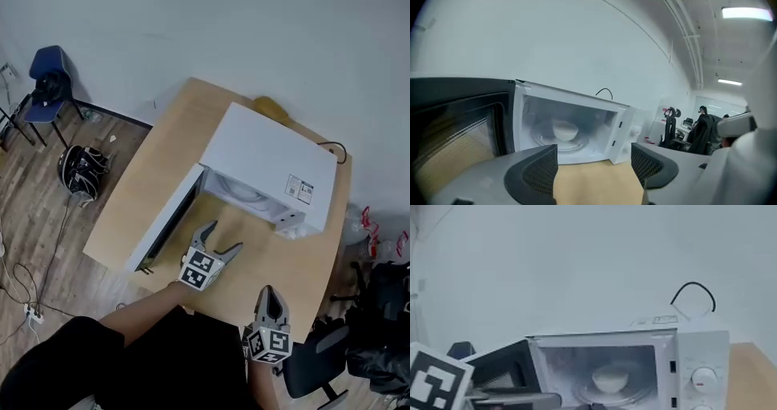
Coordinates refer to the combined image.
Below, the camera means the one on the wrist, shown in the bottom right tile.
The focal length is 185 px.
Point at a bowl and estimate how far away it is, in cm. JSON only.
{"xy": [612, 380], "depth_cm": 44.7}
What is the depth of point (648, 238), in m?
0.779
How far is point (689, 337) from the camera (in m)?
0.258
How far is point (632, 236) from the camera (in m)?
0.804
